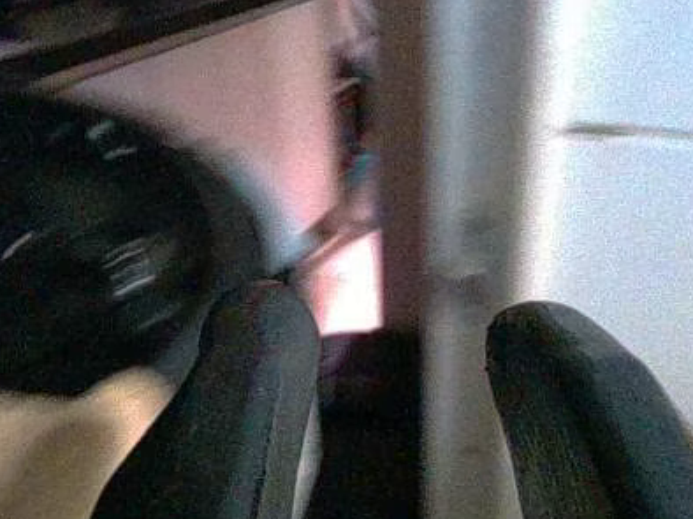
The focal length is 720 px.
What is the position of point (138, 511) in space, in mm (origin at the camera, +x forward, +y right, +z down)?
(61, -18, 21)

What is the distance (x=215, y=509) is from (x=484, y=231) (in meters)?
0.312

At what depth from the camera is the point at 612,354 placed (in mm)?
78

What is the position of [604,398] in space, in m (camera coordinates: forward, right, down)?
(0.072, 0.026, 0.014)

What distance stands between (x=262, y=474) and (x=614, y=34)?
0.795 ft

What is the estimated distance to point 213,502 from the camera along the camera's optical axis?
0.201ft

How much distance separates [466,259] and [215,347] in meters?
0.304

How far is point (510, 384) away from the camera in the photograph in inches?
3.76

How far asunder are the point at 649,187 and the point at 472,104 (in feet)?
0.305

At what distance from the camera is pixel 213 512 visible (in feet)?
0.199

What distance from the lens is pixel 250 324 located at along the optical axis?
0.083 metres

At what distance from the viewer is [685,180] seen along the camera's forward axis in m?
0.276

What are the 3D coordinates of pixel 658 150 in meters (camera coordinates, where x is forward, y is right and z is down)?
(0.274, 0.119, -0.042)

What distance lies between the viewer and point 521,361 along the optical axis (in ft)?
0.299

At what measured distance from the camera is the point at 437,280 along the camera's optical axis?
0.389 metres

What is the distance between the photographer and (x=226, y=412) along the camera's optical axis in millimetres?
69

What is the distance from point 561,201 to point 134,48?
76.0cm

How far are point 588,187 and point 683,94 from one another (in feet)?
0.160
